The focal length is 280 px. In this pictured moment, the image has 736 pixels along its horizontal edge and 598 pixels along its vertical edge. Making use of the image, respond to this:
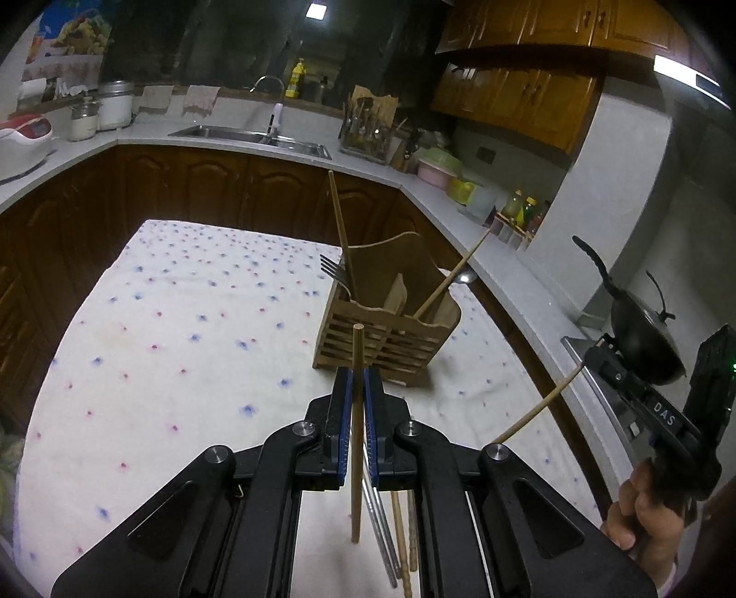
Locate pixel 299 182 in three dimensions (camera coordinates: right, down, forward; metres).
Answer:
(-0.246, -0.531, 1.170)

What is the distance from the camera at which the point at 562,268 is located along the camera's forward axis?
74.5cm

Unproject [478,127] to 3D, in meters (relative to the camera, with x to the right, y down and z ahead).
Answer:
(0.817, -1.155, 1.484)

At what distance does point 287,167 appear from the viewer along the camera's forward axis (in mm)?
1113

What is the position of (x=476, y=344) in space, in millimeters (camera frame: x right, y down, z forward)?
(233, 81, 503)

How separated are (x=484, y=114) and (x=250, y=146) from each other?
1104 millimetres

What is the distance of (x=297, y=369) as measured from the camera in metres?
0.343

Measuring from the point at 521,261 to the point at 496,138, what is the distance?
0.951m

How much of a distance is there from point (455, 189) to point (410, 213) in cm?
43.7

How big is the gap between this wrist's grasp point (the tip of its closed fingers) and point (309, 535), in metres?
0.191

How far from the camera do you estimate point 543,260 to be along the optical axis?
0.828 meters

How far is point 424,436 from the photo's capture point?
0.069 meters

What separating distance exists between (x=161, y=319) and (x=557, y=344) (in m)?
0.757

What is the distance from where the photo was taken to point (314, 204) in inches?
49.16

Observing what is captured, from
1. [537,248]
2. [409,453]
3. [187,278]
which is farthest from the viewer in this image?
[537,248]

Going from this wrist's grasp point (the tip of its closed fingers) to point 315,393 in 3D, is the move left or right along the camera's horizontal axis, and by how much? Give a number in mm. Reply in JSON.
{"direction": "left", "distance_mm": 46}

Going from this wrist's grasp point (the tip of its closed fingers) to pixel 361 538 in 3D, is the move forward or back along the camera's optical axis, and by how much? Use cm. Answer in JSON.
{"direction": "forward", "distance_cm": 7.0}

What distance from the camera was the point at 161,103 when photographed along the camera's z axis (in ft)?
3.555

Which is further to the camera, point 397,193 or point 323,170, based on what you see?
point 397,193

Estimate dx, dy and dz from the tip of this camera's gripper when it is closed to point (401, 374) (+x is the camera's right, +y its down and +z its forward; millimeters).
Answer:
(62, 60, 235)

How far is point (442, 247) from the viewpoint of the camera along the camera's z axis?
2.975ft

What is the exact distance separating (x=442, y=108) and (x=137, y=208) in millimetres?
1789

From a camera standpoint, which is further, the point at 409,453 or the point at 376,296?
the point at 376,296

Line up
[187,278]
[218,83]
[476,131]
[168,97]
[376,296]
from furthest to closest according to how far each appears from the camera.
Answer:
[476,131], [218,83], [168,97], [187,278], [376,296]

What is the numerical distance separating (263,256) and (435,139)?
5.507 ft

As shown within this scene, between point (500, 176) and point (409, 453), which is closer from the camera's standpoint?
point (409, 453)

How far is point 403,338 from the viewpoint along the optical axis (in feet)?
1.056
